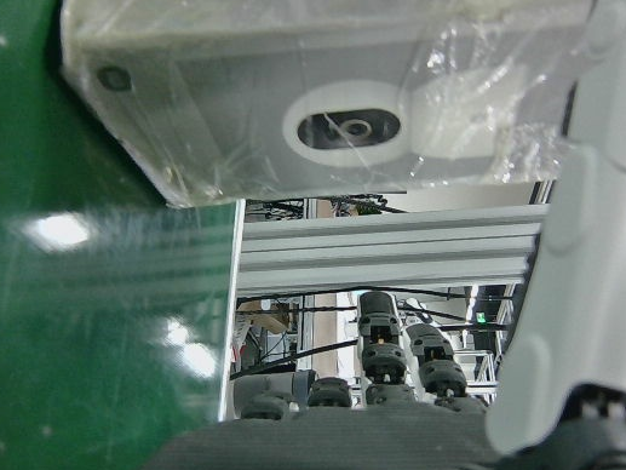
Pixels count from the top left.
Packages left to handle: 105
Input: What depth would a depth sensor at the camera report for the point at (327, 425) in millimetres?
Output: 101
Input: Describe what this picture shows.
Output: A pale box wrapped in clear plastic is seen close up over a shiny green surface, with metal rails, cables and dark jointed robotic parts beyond it.
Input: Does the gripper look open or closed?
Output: Can't tell from this view
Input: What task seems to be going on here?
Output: The robot seems to be handling a plastic-wrapped box, though the exact task isn't clear.
Input: 110 millimeters: is the box at (329, 72) farther than that from the camera?
Output: Yes
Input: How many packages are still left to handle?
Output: 105 packages
